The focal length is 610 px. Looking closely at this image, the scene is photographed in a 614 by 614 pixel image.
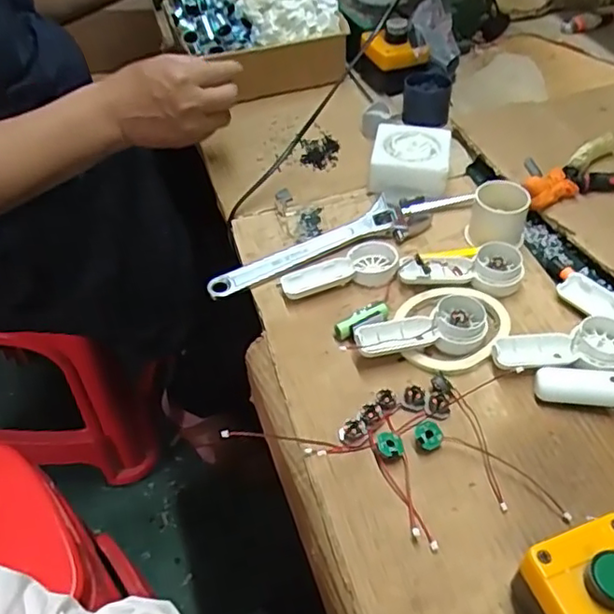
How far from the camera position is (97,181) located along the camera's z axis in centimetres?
69.3

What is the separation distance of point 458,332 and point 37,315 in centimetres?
59.0

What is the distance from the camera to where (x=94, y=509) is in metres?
1.162

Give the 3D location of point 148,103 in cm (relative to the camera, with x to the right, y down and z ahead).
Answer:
(-15.4, -19.8, 61.0)

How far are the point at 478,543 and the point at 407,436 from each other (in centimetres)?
8.9

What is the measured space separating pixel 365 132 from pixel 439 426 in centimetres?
40.6

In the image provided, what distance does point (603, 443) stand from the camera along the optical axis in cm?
44.7

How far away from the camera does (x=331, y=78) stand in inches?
31.68

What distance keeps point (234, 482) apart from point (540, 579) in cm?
91.0

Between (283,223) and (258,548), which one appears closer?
(283,223)

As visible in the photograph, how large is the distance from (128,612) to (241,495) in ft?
2.779

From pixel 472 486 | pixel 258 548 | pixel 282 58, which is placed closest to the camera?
pixel 472 486

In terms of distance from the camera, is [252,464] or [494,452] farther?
[252,464]

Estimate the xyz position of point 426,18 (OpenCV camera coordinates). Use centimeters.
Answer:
(15.2, -36.4, 78.0)

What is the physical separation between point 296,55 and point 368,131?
0.158 metres

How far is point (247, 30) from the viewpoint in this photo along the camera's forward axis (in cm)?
81.3

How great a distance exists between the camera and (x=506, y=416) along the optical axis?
1.536 ft

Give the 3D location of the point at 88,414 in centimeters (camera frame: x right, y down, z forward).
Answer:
(-38.1, 18.9, 107.9)

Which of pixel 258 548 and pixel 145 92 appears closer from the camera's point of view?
pixel 145 92

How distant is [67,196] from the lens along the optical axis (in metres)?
0.702

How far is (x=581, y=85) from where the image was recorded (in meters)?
0.867

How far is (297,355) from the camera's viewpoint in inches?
20.51

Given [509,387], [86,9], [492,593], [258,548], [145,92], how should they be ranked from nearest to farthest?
1. [492,593]
2. [509,387]
3. [145,92]
4. [86,9]
5. [258,548]
